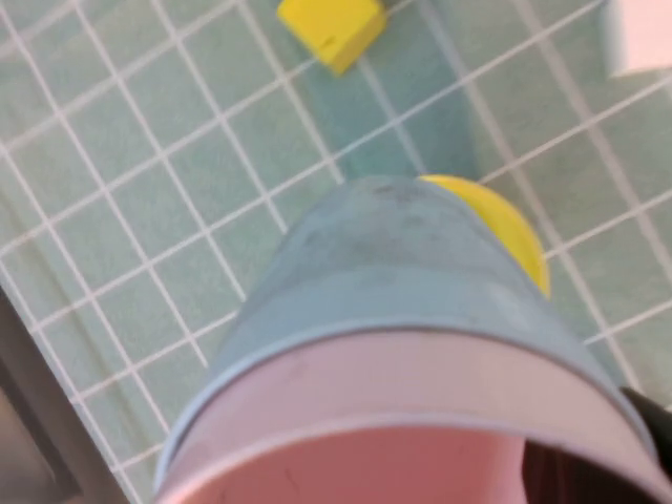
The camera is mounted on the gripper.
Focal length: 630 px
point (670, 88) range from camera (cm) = 29.5
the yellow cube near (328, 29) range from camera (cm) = 29.4
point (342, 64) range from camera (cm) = 30.9
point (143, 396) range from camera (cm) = 36.7
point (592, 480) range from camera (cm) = 8.3
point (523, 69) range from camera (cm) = 30.6
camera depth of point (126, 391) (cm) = 36.9
